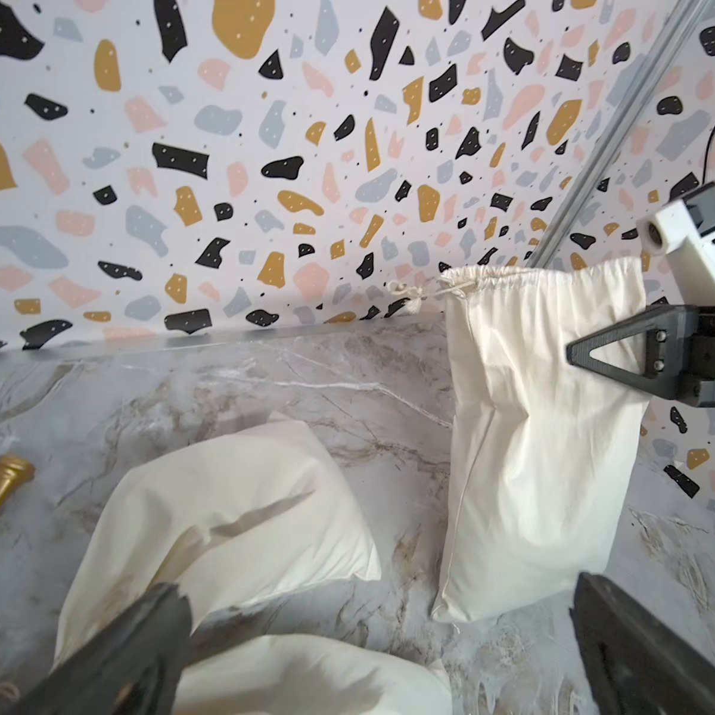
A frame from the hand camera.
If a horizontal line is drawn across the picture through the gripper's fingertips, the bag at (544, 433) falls above it.
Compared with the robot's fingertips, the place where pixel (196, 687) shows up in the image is lower.
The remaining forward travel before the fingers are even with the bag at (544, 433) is 204 millimeters.
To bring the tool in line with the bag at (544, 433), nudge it right.
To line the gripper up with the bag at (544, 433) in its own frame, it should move 132 millimeters to the right and 99 millimeters down.
